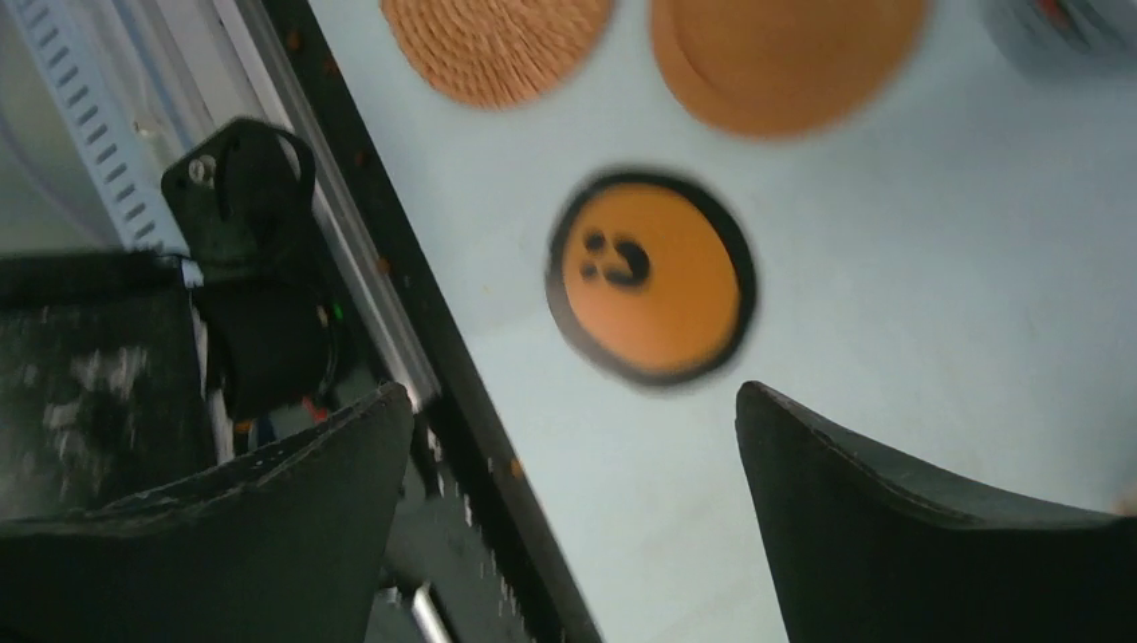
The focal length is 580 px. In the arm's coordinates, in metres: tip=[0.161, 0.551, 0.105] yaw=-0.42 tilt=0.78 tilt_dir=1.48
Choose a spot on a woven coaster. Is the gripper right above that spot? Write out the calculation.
Woven coaster: pixel (495, 50)
Going straight down, the gripper lands at: (641, 332)
Offset right in the image ≈ -0.058 m
Offset up in the image ≈ 0.112 m
Image right, in the arm's axes = (cos(yaw), sin(yaw)) = (cos(-0.42), sin(-0.42)) = (0.913, -0.408)
Image up, in the arm's axes = (-sin(yaw), cos(yaw)) = (0.408, 0.913)
Move = offset right * image right + offset up * image up = -0.058 * (0.913, -0.408) + 0.112 * (0.408, 0.913) = (-0.007, 0.126) m
Target = tip + move = (0.161, 0.551) + (-0.007, 0.126) = (0.154, 0.677) m
Distance to move = sqrt((-0.007)^2 + 0.126^2) = 0.126 m
Lined up (within 0.02 m)? 0.126 >= 0.02, so no
